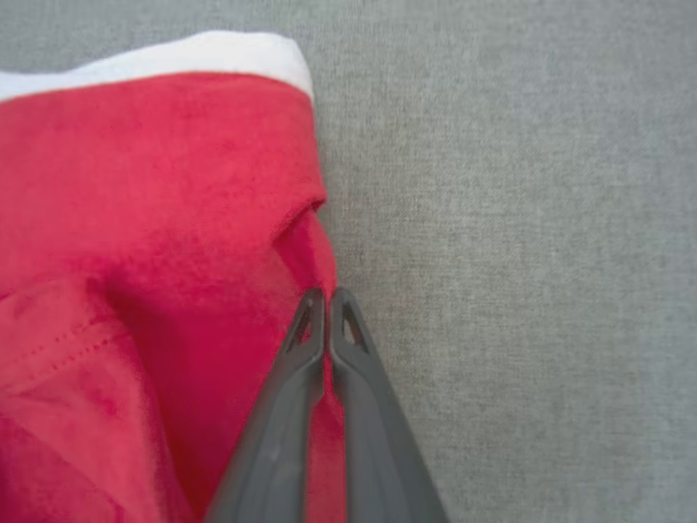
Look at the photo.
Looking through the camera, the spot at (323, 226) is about 12.3cm away.
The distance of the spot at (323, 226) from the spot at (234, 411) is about 6.6cm.
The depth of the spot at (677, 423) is 10.8cm.
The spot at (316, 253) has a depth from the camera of 11.0cm.
